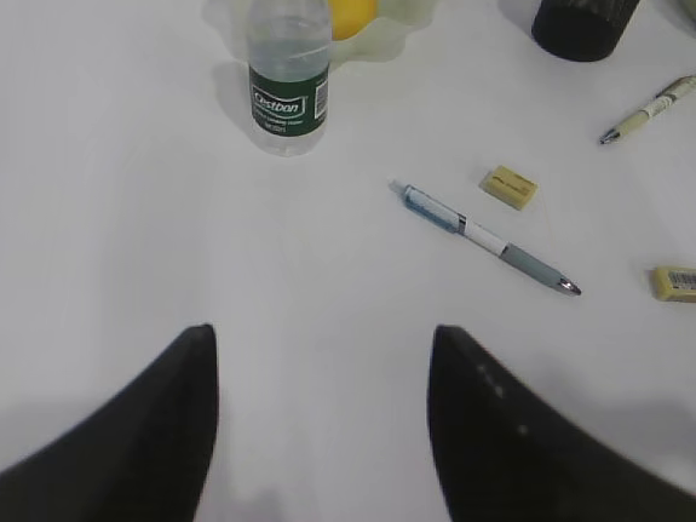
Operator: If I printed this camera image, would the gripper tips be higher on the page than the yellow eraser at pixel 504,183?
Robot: no
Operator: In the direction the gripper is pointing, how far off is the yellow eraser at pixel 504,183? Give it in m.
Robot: about 0.324 meters
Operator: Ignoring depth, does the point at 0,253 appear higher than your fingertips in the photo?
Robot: yes
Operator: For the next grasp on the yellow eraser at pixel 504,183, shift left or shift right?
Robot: right
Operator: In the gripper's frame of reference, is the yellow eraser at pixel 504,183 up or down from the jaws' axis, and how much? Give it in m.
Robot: 0.070 meters down
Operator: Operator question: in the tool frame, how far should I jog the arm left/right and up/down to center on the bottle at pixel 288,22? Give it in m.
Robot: 0.017 meters left and 0.047 meters up
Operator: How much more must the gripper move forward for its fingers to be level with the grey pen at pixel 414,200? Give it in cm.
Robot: about 31.3 centimeters
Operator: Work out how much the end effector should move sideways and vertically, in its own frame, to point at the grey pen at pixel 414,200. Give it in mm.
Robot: 74 millimeters right and 80 millimeters down
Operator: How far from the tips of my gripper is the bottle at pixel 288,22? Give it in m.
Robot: about 0.305 meters
